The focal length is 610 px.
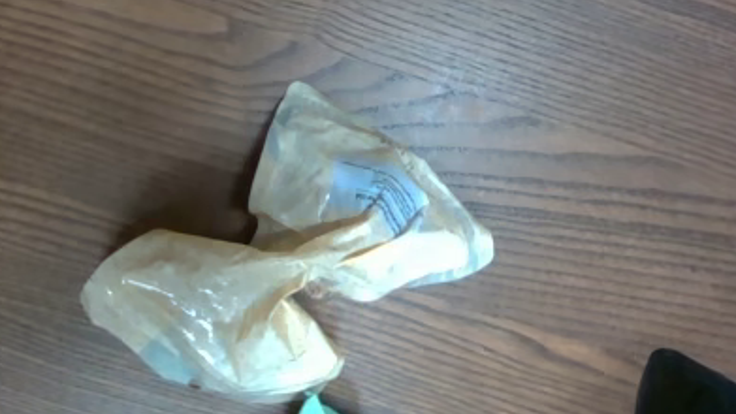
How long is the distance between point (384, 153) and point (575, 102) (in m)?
0.12

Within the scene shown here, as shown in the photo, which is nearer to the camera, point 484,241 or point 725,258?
point 484,241

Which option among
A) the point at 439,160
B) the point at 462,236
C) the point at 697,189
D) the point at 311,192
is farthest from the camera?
the point at 697,189

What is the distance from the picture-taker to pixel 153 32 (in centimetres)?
32.4

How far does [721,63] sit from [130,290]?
0.36m

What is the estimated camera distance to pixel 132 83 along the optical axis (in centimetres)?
32.6

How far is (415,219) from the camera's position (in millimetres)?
315

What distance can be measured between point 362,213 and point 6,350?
0.22 metres

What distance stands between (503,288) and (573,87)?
0.12 m

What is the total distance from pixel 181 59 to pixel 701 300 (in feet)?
1.13

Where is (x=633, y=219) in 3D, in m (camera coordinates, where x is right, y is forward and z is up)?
(0.157, 0.384, -0.007)

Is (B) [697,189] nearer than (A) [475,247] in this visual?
No

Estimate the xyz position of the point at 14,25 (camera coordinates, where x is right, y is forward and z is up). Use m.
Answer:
(-0.194, 0.311, 0.099)

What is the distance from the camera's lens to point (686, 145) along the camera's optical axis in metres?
0.38

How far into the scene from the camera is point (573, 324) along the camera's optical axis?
0.39 meters

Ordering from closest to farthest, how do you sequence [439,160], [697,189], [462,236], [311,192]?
[311,192] → [462,236] → [439,160] → [697,189]

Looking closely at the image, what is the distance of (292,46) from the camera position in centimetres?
33.7

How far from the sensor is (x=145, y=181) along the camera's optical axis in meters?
0.34

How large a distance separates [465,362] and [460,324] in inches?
0.94

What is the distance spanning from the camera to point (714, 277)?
0.40m

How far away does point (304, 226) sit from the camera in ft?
1.00

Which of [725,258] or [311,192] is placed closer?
[311,192]

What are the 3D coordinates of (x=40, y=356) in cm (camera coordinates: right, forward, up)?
(-19.0, 34.1, -8.7)
